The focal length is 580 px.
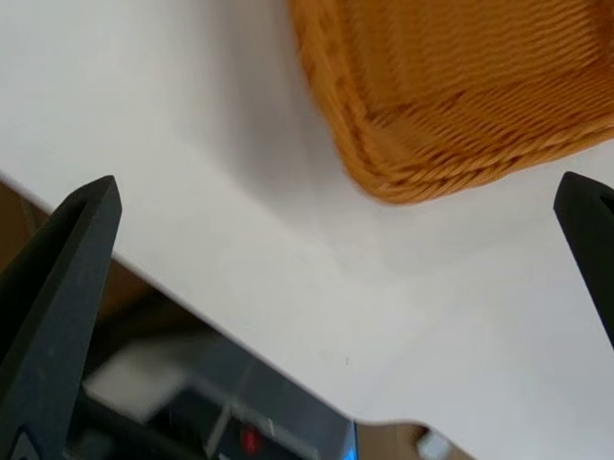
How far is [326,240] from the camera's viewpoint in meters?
0.35

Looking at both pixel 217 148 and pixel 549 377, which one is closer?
pixel 217 148

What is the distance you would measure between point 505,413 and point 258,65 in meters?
0.30

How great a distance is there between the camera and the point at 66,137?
0.29 m

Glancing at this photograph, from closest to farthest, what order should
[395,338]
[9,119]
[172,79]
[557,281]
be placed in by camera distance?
[9,119]
[172,79]
[395,338]
[557,281]

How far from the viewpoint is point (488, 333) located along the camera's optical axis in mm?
408

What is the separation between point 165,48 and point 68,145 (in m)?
0.07

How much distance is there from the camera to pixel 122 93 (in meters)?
0.29

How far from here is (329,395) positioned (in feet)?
1.19

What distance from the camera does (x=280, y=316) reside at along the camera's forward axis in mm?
343

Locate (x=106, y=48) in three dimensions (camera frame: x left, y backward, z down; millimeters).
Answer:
(102, -290, -92)

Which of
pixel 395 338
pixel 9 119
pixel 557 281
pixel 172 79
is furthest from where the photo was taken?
pixel 557 281

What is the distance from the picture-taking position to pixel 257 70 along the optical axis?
1.059 feet

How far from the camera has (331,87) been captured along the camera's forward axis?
268 millimetres

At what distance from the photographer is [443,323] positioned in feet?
1.28

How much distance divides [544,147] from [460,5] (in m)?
0.12

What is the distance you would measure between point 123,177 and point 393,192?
0.454ft

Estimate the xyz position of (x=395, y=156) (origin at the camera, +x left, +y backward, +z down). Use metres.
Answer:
(-0.044, -0.288, -0.036)

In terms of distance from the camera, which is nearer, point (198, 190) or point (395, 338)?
point (198, 190)

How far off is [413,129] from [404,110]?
33 mm

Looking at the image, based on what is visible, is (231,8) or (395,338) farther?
(395,338)

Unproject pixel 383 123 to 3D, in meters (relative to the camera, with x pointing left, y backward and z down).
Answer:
(-0.045, -0.343, -0.063)

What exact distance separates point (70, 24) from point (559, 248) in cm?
35.5
